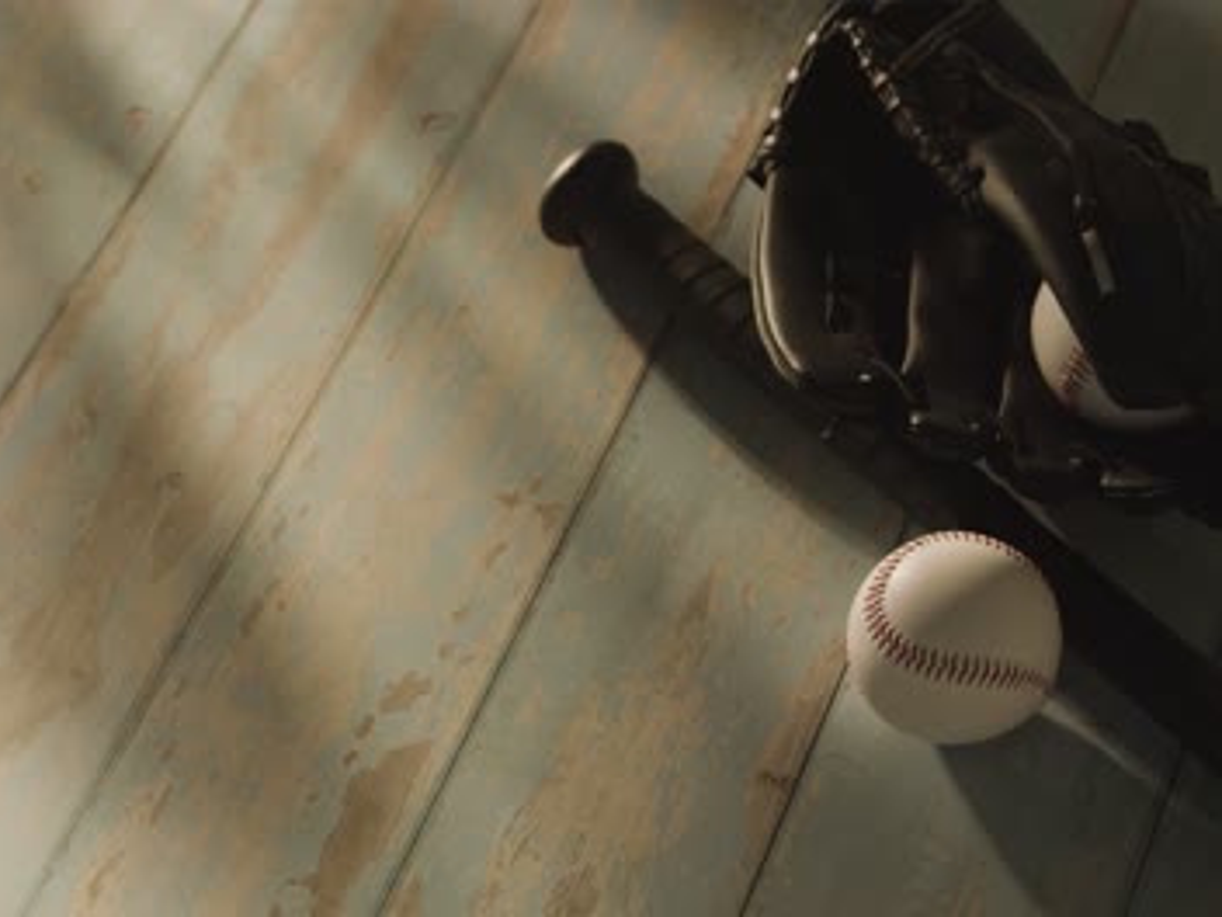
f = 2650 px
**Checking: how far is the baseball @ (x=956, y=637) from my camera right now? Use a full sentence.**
The z-distance from the camera to the baseball @ (x=956, y=637) is 91.1 centimetres.

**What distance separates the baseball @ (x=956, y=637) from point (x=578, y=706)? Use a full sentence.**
In the real scene, the baseball @ (x=956, y=637) and point (x=578, y=706) are separated by 15.8 centimetres, point to point.

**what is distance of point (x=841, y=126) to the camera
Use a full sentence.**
In camera coordinates, point (x=841, y=126) has a depth of 100.2 centimetres.

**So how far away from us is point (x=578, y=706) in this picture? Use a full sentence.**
Point (x=578, y=706) sits 100.3 centimetres from the camera.

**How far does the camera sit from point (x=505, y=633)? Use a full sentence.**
In camera coordinates, point (x=505, y=633) has a depth of 101.8 centimetres.

